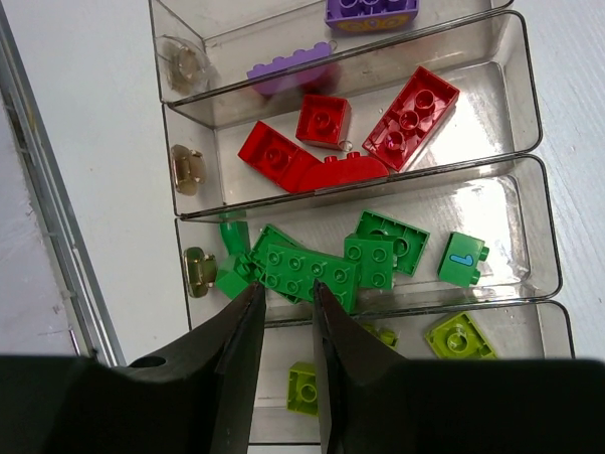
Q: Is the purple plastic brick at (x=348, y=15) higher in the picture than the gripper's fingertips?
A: yes
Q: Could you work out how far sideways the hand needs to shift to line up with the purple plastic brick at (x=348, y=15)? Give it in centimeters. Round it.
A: 4 cm right
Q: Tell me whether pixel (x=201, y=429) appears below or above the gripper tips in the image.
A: below
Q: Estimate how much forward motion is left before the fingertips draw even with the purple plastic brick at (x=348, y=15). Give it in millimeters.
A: around 223 mm
